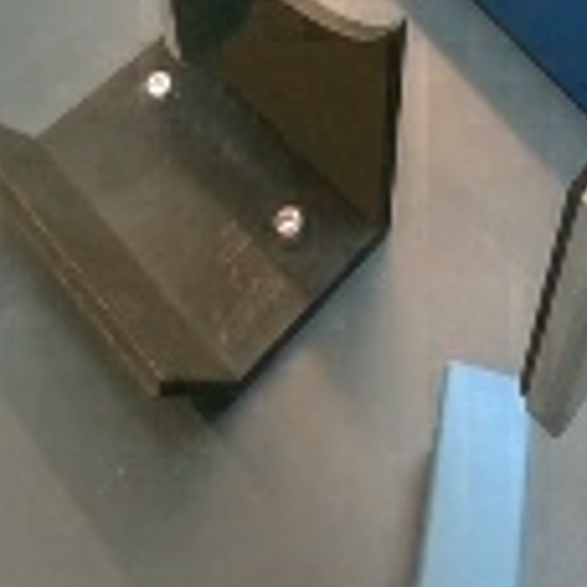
Where in the image can you see the dark fixture?
[203, 187]
For this image, determine the depth of the point at [146, 12]. A rough figure will do. Answer in a sentence.
The depth is 36 cm.
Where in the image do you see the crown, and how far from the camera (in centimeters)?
No crown in view, so I can't say.
Distance of the point at [33, 574] from the lens? A rough figure will do. Answer in a sentence.
The camera is 25 cm from the point at [33, 574].
